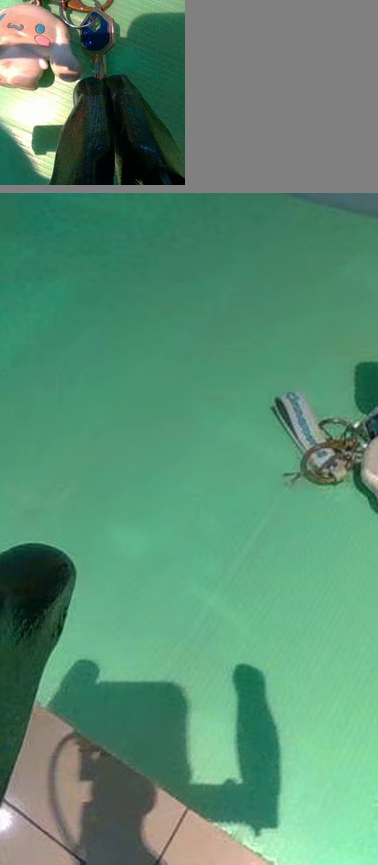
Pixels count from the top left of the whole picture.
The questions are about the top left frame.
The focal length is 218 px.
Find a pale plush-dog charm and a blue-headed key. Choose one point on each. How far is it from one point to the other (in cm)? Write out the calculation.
Pale plush-dog charm: pixel (22, 45), depth ≈ 10.5 cm
Blue-headed key: pixel (97, 34), depth ≈ 10.3 cm
Gap across the image ≈ 3.6 cm
Depth gap = 10.5 − 10.3 = 0.2 cm
Straight-line distance = √(gap across the image² + depth gap²) = √(3.6² + 0.2²) = 3.6 cm
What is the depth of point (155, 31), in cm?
12.0
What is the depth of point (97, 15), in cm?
10.4
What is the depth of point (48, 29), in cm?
10.3
